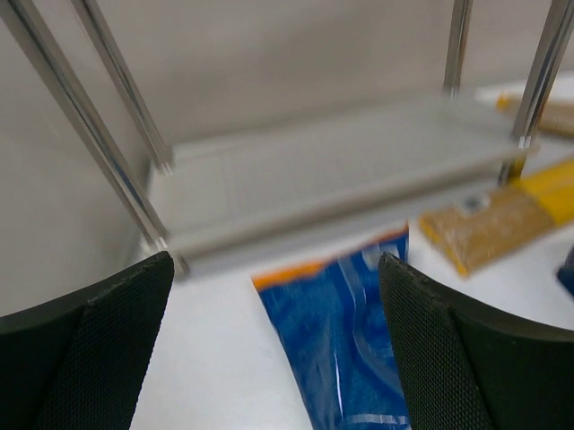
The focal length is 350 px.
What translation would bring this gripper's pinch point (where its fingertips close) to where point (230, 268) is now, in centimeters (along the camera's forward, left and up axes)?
(30.1, 6.5, -4.7)

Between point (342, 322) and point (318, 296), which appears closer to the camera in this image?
point (342, 322)

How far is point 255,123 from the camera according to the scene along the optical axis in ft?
2.329

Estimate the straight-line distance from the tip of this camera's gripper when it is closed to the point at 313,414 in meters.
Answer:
0.199

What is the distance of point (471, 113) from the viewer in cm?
49.0

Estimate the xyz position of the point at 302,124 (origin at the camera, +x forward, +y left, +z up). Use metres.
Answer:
(0.550, -0.024, 0.146)

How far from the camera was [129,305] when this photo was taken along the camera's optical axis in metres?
0.109

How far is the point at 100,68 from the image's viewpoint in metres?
0.529

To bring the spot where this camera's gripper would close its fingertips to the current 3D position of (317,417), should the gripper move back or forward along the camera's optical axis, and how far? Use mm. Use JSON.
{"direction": "forward", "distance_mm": 129}

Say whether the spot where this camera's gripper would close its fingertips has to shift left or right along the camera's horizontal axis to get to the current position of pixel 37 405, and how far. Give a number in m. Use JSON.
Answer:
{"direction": "left", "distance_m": 0.044}

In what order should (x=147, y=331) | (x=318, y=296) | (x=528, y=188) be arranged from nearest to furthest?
(x=147, y=331) → (x=318, y=296) → (x=528, y=188)

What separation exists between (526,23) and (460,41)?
0.744 ft

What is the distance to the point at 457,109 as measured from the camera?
502mm

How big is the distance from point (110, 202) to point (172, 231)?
0.215m

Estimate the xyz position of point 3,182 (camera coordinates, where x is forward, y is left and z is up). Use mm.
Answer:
(364, 297, 38)

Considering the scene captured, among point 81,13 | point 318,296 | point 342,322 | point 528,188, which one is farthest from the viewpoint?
point 528,188

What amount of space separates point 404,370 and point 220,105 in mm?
645

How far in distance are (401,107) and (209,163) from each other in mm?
301

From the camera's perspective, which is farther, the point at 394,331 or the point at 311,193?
the point at 311,193

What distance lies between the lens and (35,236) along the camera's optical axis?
39.5 centimetres

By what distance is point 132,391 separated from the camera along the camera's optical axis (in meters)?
0.111

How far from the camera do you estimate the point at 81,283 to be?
1.504ft

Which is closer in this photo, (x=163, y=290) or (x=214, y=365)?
(x=163, y=290)

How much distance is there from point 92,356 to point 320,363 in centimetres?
23.3

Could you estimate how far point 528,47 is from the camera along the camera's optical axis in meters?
0.646

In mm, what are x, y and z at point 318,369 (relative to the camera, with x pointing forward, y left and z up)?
(292, -26, -126)

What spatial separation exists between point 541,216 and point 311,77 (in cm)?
44.1
